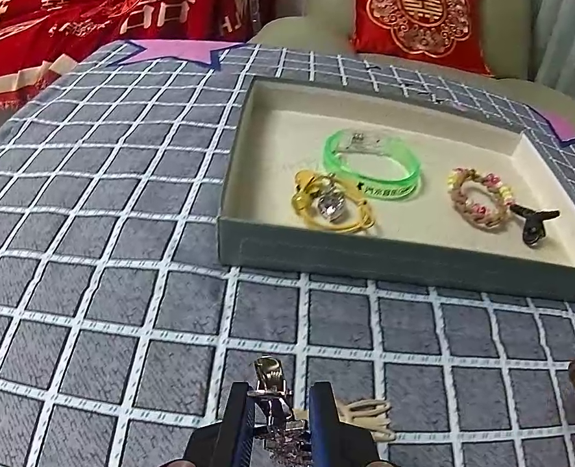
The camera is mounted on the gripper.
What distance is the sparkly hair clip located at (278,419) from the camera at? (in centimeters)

Roughly 11.7 cm from the viewpoint.

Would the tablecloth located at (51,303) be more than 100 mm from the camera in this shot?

Yes.

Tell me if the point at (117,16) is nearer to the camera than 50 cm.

No.

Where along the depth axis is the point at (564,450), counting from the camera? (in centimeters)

Around 15.8 cm.

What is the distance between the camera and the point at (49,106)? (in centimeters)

36.0 cm from the camera.

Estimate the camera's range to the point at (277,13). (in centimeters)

About 148.7 cm from the camera.

